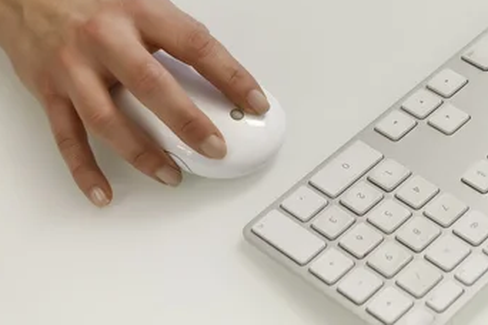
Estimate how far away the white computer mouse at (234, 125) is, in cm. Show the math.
Endpoints: (113, 89), (276, 153)
Actual span ≈ 8.5 cm
Span in the image = √((276 - 113)² + (153 - 89)²) = 175 px
Focal length ≈ 2130 px
Distance from the camera = focal length · actual span / span in the image = 2130 · 8.5 / 175 = 103.5 cm
